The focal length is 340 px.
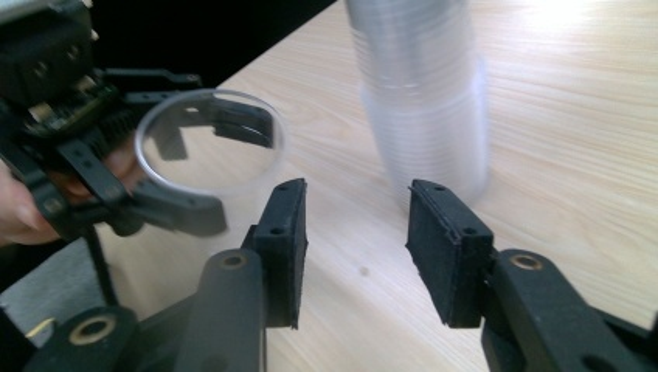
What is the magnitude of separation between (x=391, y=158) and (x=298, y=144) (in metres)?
0.149

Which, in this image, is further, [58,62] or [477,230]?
[58,62]

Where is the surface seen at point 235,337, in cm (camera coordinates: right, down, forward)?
(-1.4, 2.2, 5.0)

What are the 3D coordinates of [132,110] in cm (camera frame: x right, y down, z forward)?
(-11.2, -4.3, 19.2)

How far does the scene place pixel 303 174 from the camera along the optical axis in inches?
12.31

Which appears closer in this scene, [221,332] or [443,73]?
[221,332]

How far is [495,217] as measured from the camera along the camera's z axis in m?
0.217

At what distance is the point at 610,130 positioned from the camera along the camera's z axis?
0.754 ft

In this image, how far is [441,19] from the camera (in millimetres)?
150

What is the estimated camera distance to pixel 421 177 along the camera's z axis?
8.39 inches

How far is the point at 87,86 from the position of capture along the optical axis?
0.189 meters

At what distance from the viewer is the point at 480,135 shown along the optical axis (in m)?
0.204

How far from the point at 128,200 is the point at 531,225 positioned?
0.222 metres

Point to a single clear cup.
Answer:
[210, 143]

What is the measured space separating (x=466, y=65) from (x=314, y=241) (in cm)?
15.7

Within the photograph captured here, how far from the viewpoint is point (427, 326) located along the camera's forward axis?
0.617 ft

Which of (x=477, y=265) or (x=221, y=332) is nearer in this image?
(x=221, y=332)

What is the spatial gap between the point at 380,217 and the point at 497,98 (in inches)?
5.97
